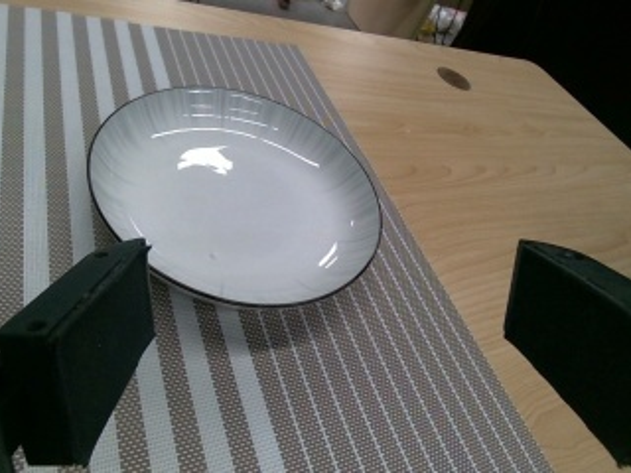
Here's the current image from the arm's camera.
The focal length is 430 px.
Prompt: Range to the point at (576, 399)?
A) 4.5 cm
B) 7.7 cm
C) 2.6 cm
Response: B

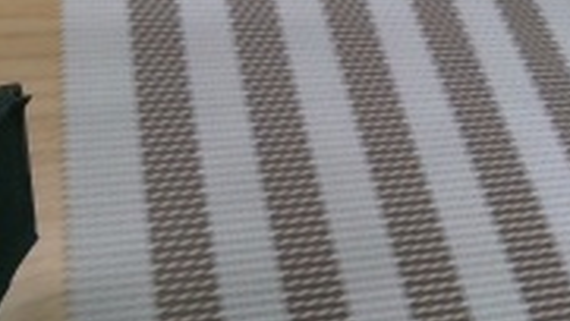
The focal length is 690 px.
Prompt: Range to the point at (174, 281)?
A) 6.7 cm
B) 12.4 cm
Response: B

